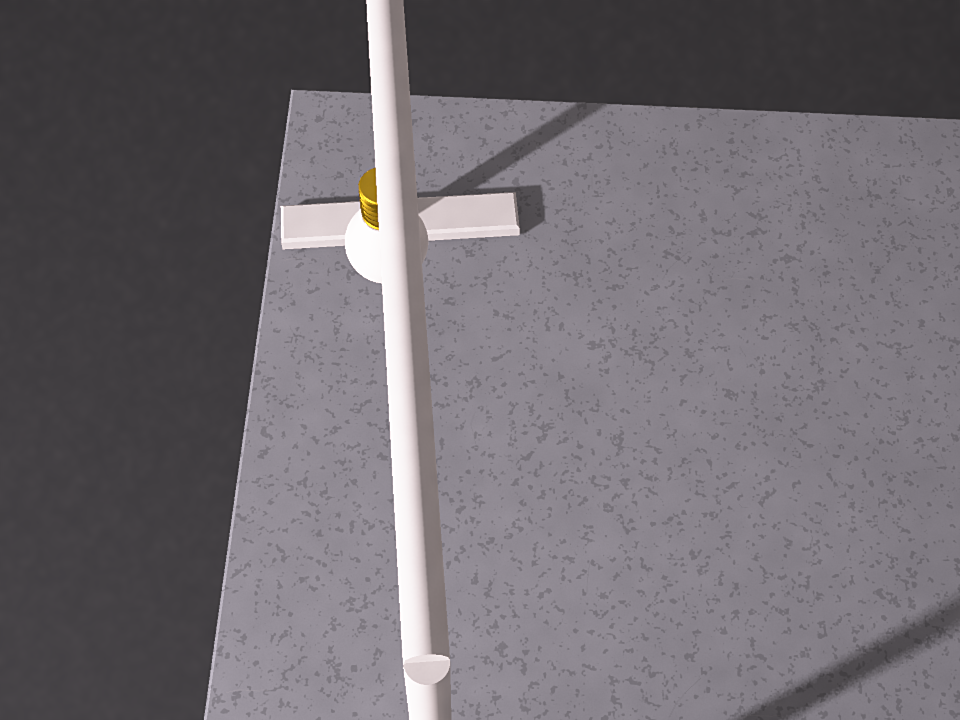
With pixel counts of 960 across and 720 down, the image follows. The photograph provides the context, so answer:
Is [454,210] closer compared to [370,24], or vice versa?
[370,24]

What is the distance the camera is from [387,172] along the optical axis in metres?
0.485

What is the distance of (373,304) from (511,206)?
0.382 feet

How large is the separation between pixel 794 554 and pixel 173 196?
1.457 m

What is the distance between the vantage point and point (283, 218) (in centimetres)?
97.4

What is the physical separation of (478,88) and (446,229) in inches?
51.51

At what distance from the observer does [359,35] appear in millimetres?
2285

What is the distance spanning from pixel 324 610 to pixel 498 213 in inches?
11.61

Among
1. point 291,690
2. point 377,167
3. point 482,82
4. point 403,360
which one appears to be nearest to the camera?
point 403,360

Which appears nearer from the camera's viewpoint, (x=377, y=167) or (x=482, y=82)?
(x=377, y=167)

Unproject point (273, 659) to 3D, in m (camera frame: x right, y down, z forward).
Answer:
(-0.120, 0.174, 0.841)

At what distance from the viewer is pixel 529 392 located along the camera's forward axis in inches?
36.47

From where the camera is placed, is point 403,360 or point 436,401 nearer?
point 403,360

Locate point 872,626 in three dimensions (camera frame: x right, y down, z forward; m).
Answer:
(0.232, 0.157, 0.854)

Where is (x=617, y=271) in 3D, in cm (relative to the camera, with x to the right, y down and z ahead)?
(9.2, -5.9, 97.1)

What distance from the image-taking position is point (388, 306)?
462 mm

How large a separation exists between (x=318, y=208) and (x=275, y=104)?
128.9cm

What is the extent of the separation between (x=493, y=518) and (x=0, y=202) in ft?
4.814

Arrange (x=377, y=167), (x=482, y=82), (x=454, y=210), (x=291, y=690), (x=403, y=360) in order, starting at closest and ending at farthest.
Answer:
(x=403, y=360)
(x=377, y=167)
(x=291, y=690)
(x=454, y=210)
(x=482, y=82)

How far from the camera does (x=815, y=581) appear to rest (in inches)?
34.15

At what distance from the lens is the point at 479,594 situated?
86.1 cm

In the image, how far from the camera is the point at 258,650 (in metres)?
0.843

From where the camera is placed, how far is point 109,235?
82.65 inches
